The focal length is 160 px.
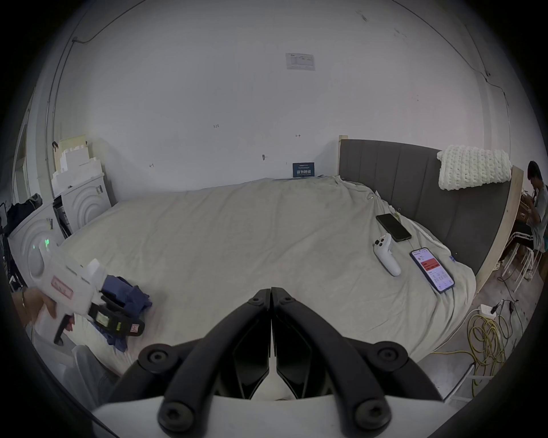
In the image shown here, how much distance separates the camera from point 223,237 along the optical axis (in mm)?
519

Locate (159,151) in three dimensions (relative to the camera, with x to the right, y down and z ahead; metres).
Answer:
(-0.949, -0.562, 1.056)

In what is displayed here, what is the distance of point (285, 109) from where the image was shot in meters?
1.03

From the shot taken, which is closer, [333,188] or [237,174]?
[333,188]

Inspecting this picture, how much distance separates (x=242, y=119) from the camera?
3.407 feet

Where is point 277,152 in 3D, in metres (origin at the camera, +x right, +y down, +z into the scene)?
(0.027, -0.507, 1.172)

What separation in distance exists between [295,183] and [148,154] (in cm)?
125.9

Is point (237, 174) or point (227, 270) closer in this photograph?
point (227, 270)

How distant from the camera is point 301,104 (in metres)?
1.01

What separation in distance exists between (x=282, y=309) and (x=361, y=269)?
14.07 inches

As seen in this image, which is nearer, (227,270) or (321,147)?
(227,270)

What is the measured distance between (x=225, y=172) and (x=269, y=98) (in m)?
0.66

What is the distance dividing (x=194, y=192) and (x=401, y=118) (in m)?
1.96

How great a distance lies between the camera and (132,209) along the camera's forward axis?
834 millimetres

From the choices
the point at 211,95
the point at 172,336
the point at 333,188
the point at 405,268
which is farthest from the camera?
the point at 211,95

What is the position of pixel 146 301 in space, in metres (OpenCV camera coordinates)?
(-0.296, 0.191, 0.268)

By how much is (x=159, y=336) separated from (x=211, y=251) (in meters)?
0.28

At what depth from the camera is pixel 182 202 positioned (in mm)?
880

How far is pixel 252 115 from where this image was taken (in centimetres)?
102.8

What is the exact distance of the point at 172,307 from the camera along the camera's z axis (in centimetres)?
27.9

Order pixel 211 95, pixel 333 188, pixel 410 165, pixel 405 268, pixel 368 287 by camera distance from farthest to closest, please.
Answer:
pixel 211 95, pixel 333 188, pixel 410 165, pixel 405 268, pixel 368 287

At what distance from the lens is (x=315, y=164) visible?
123.1 centimetres

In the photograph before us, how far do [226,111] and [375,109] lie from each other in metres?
1.25
